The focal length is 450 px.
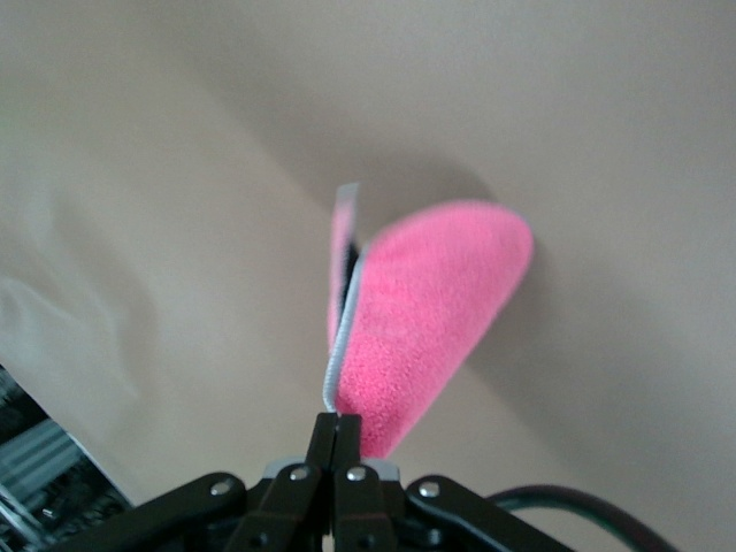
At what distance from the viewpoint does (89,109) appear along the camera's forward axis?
542 mm

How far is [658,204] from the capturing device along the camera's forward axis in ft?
1.204

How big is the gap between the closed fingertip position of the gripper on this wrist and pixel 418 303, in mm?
65

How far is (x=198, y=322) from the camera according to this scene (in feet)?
1.921

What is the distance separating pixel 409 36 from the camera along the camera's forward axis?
393mm

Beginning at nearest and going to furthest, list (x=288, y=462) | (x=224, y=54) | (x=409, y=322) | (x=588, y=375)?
(x=288, y=462)
(x=409, y=322)
(x=588, y=375)
(x=224, y=54)

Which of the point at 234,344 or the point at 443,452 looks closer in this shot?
the point at 443,452

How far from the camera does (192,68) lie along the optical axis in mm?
476

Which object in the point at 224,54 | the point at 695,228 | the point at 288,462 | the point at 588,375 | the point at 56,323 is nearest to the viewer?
the point at 288,462

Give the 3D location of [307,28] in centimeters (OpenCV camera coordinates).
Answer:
(-6.0, -23.8, 42.2)

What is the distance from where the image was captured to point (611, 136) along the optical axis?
0.364 meters

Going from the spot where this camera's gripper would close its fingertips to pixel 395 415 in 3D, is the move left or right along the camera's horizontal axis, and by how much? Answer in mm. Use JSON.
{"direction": "right", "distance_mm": 20}

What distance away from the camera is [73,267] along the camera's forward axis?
63.9 cm

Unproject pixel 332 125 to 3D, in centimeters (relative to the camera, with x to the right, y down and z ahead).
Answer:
(-3.8, -15.1, 44.3)

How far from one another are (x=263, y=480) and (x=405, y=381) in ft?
0.228

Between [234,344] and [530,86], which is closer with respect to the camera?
[530,86]

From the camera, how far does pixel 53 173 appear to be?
0.596 metres

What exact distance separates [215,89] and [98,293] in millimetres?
358

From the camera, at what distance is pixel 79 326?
0.673 meters

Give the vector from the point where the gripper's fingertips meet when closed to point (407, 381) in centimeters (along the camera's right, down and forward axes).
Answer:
(2.5, -1.9, 1.0)

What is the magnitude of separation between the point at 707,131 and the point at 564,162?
0.104m

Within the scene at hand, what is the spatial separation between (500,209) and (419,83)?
137 mm

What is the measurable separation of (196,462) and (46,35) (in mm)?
604

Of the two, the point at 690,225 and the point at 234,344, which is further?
the point at 234,344

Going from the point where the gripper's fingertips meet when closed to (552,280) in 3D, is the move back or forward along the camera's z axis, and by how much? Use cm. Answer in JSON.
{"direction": "forward", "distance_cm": 25.1}

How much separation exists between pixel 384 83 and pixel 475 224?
0.806ft

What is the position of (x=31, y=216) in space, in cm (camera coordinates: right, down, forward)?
(-49.0, -8.8, 63.7)
